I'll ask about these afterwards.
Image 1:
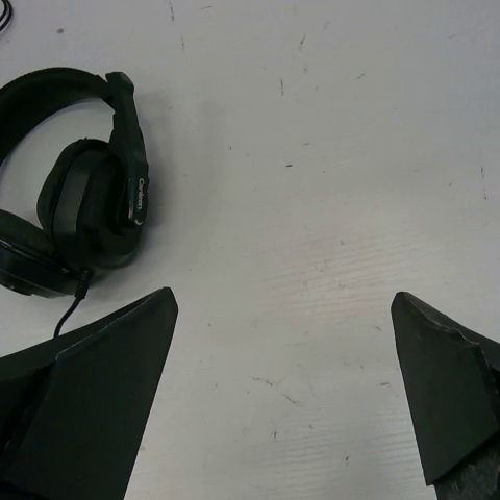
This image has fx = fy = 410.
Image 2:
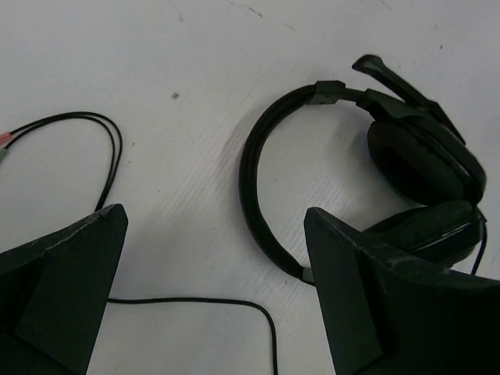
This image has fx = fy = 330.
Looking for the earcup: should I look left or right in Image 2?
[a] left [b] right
b
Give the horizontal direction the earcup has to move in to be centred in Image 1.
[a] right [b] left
a
